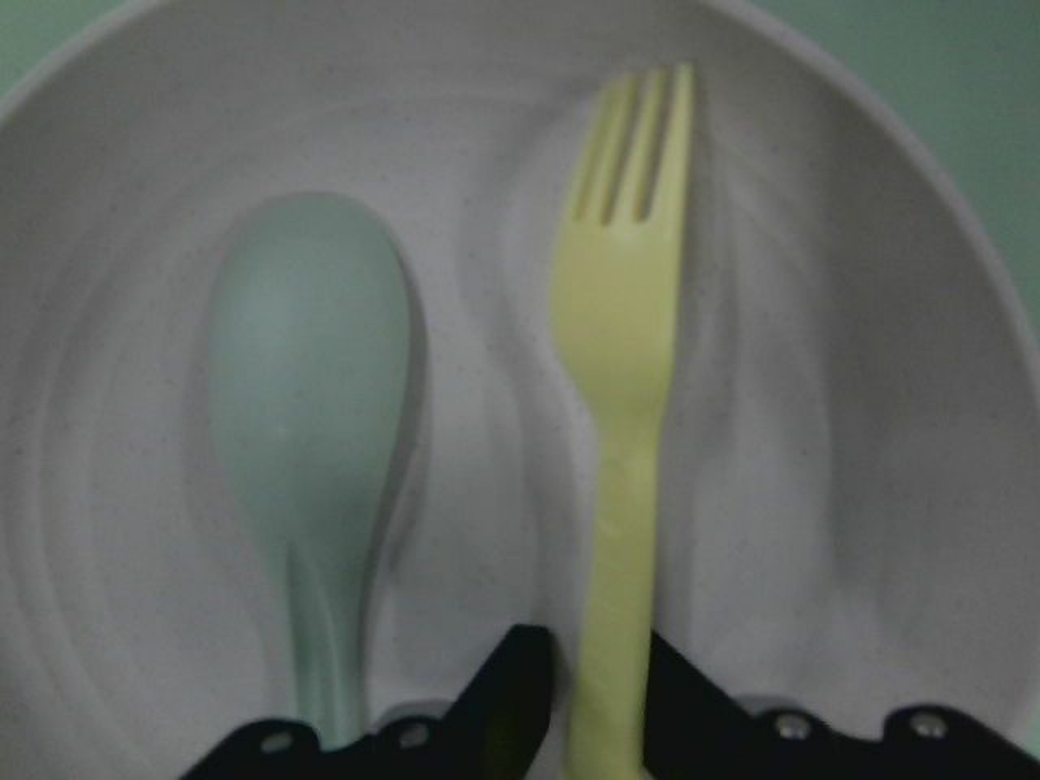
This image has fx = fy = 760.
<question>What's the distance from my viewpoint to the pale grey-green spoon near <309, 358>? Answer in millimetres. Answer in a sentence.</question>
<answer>The estimated depth of the pale grey-green spoon near <309, 358> from the camera is 125 millimetres.</answer>
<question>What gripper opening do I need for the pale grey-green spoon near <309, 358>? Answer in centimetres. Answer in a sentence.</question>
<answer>The estimated width of the pale grey-green spoon near <309, 358> is 2.8 centimetres.</answer>
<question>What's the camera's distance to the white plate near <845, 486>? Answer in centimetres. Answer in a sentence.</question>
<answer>Relative to the camera, the white plate near <845, 486> sits at a depth of 14.0 centimetres.</answer>
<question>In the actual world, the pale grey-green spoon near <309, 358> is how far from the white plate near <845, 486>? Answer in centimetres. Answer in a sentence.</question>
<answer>The distance of the pale grey-green spoon near <309, 358> from the white plate near <845, 486> is about 9.9 centimetres.</answer>
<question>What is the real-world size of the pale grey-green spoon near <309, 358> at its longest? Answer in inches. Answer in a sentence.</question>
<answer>Physically, the pale grey-green spoon near <309, 358> is about 3.3 inches in length.</answer>
